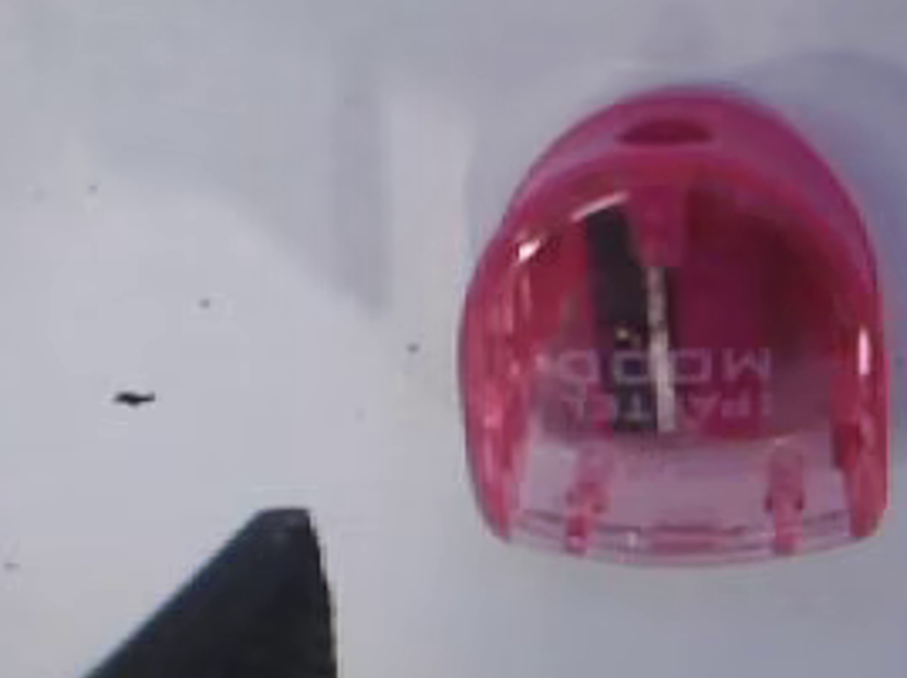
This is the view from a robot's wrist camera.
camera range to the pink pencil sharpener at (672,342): 14 cm.
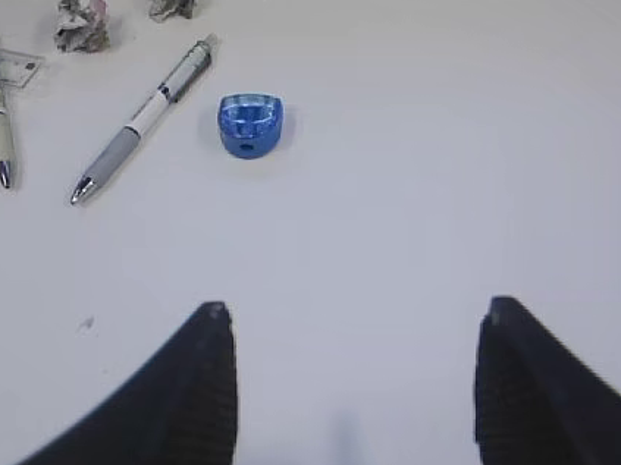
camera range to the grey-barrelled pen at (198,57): 47 cm.
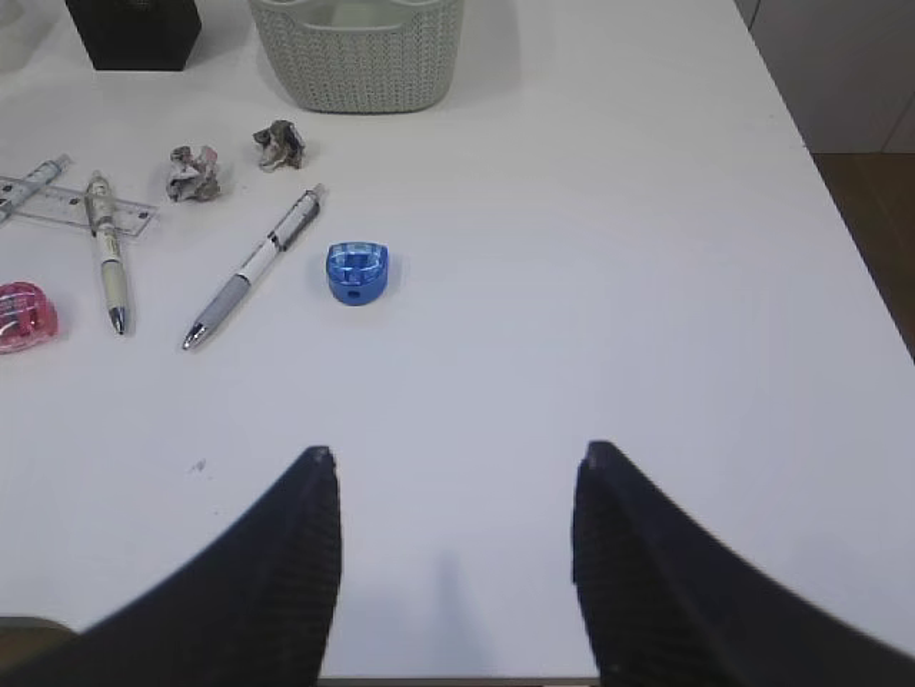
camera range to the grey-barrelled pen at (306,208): 46 cm.
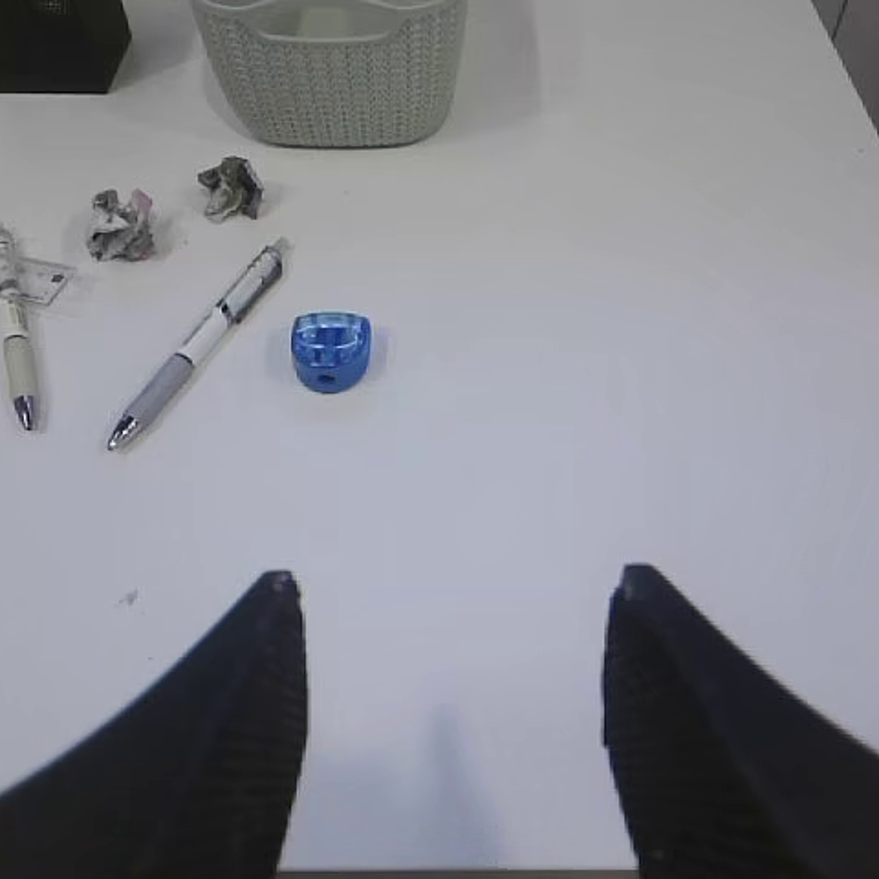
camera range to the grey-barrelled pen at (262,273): 46 cm.
